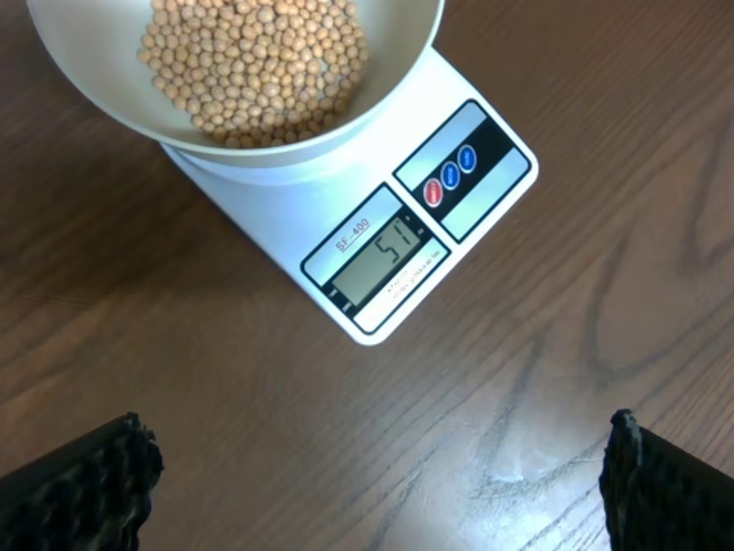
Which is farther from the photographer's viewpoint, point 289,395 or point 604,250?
point 604,250

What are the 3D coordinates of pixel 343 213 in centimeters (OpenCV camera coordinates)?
(-1.3, -3.4, 27.2)

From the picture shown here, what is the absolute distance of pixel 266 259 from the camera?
288 mm

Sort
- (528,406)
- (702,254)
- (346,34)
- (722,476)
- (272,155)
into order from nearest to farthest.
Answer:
(722,476) → (272,155) → (346,34) → (528,406) → (702,254)

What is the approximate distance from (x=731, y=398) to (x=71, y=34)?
0.40 metres

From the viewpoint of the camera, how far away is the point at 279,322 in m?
0.28

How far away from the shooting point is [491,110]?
0.943 ft

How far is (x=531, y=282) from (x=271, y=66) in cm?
18.9

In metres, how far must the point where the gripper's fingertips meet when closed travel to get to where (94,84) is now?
0.19

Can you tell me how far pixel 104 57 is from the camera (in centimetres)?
22.6

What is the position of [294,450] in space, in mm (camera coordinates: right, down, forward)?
(-40, 97, 275)

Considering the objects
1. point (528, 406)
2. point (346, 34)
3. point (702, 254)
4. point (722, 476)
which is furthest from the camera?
point (702, 254)

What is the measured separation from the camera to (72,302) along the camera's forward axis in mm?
278

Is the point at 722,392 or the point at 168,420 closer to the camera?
the point at 168,420

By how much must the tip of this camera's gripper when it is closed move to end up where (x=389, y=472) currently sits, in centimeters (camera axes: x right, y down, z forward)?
(1.0, 7.6, 18.2)

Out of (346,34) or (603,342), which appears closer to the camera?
(346,34)

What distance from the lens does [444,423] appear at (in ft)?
0.93

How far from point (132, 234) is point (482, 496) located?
248mm

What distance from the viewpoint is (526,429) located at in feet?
0.94

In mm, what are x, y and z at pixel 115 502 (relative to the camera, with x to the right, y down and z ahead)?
(-45, 40, 89)

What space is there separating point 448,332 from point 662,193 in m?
0.17

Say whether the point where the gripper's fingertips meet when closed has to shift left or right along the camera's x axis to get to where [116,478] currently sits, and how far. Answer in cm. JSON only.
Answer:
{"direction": "left", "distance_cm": 4.7}

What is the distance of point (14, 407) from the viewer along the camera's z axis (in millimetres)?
269

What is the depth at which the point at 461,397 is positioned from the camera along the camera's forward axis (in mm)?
285

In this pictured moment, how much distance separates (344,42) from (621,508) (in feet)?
0.80

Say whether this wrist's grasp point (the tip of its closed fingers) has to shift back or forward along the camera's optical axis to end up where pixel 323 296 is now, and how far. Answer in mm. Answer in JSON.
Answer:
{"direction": "forward", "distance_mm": 173}

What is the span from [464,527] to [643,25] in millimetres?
340
